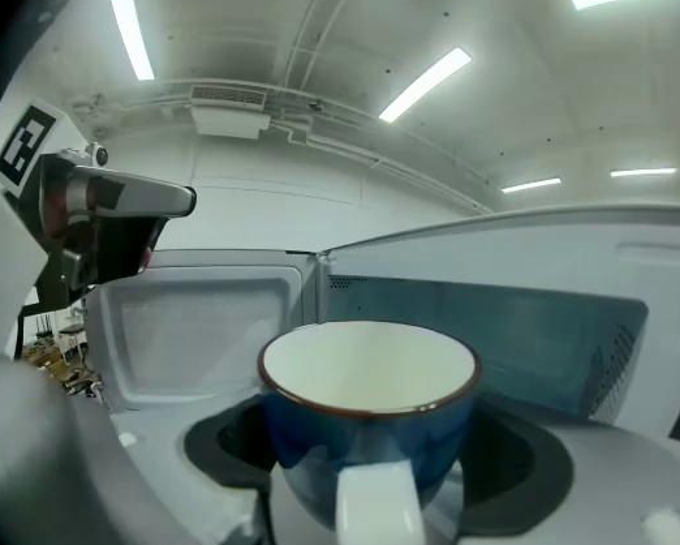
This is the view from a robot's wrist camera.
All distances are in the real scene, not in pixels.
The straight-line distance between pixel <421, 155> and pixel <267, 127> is three hundred twenty-one centimetres.
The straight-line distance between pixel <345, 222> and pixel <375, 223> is sixty centimetres.
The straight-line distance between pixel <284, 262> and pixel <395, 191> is four hundred one centimetres.
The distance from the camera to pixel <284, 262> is twenty-seven centimetres.
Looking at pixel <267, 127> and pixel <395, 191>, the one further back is pixel <395, 191>.
